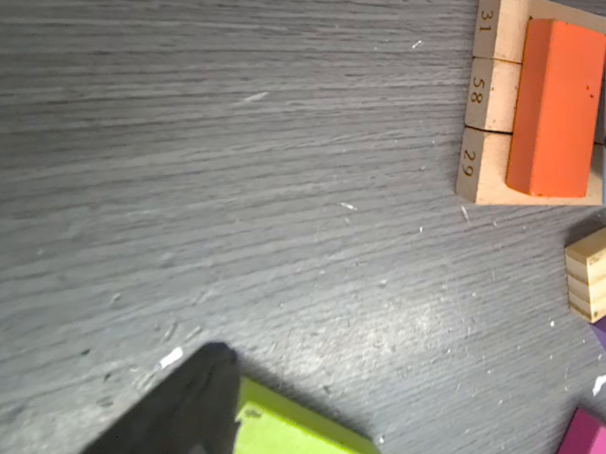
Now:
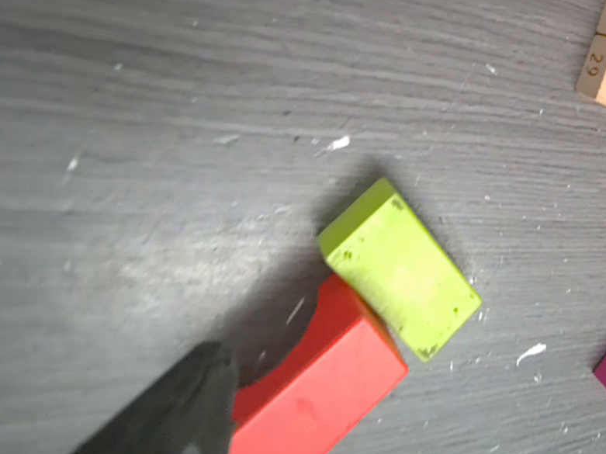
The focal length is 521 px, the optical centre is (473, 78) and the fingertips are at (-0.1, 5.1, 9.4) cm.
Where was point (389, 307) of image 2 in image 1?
out of view
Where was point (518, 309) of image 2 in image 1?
[446, 445]
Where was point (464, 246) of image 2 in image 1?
[363, 407]
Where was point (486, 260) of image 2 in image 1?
[394, 411]
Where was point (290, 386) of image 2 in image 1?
out of view
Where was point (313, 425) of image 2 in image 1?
out of view
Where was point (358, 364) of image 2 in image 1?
out of view
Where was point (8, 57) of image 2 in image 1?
out of view
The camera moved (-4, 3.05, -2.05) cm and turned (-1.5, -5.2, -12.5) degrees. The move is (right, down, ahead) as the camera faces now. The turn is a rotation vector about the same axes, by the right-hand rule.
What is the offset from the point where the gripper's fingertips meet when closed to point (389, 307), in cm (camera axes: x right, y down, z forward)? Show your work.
Same point in image 1: out of view, so can't triangulate
Depth ≈ 18.0 cm
Right of the camera ≈ -2.9 cm
Down from the camera ≈ 7.4 cm
Offset = (right, down, depth) - fingertips = (-2.9, 7.4, 18.0) - (-0.1, 5.1, 9.4) = (-2.8, 2.3, 8.6) cm
Would closing now pinch that exact spot? no
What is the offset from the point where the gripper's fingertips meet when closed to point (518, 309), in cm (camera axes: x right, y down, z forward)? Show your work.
Same point in image 1: (446, 445)
Lens distortion: small
Without the rotation = (446, 445) rotated by (1.5, 5.2, 12.5) degrees = (418, 413)
Parallax in y = 413 - 309 = 104 px
Pixels from centre = 413 - 78 = 335 px
Depth = (focal length * move down - pixels from centre * move ahead) / parallax = (521 * 3.05 - 335 * (-2.05)) / 104 = (1589.05 - (-686.75)) / 104 = 2275.8 / 104 = 21.9 cm
Right of the camera ≈ 1.9 cm
Down from the camera ≈ 9.1 cm
Offset = (right, down, depth) - fingertips = (1.9, 9.1, 21.9) - (-0.1, 5.1, 9.4) = (2.0, 4.0, 12.5) cm
Would closing now pinch that exact spot? no
